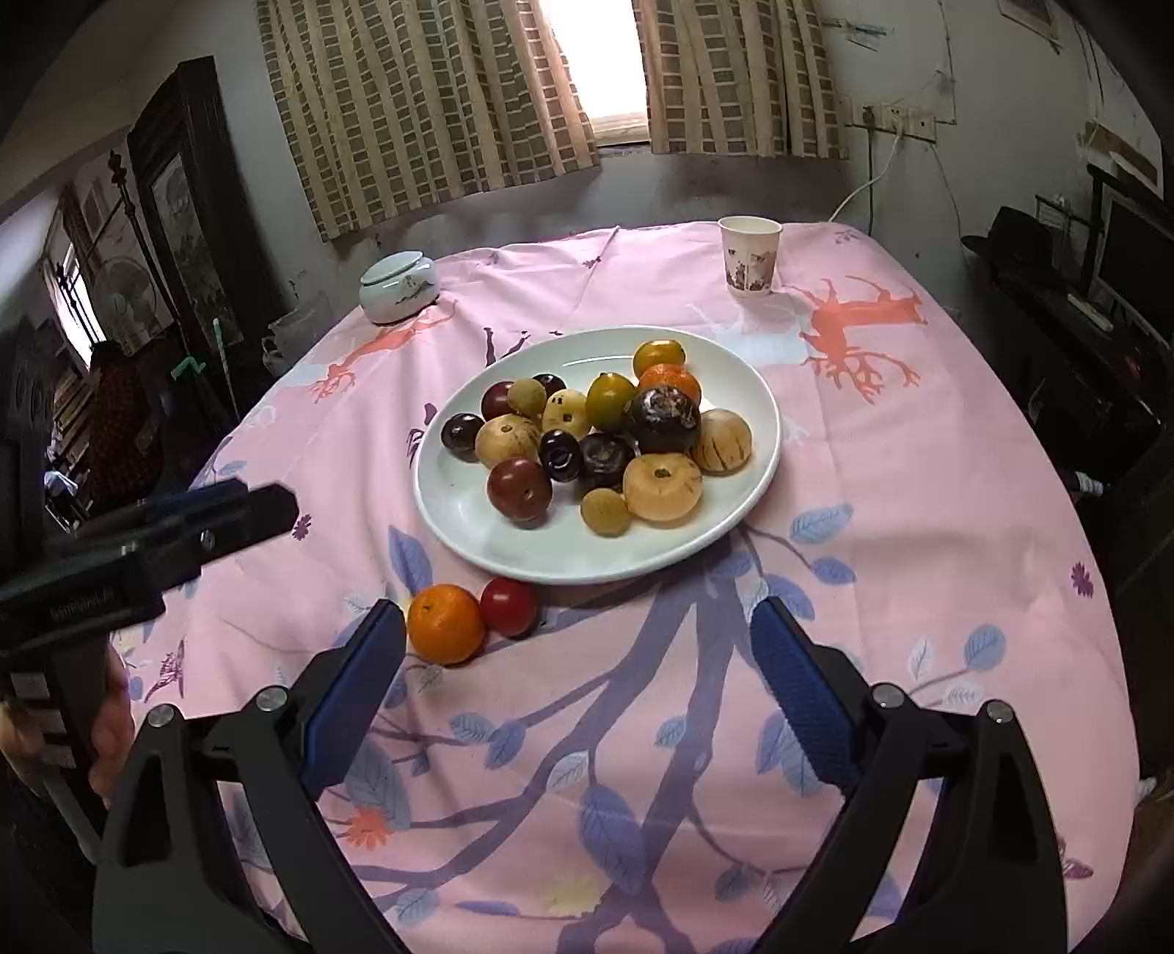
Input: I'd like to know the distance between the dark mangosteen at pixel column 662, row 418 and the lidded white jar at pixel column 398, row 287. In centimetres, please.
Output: ~53.2 centimetres
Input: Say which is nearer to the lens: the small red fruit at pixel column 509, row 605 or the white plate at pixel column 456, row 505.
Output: the small red fruit
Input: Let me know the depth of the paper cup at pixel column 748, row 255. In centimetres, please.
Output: ~41.7 centimetres
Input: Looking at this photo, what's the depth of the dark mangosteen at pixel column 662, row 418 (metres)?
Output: ~0.257 metres
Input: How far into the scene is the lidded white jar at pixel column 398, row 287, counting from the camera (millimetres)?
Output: ~595 millimetres
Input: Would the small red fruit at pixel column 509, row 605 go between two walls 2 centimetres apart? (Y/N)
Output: N
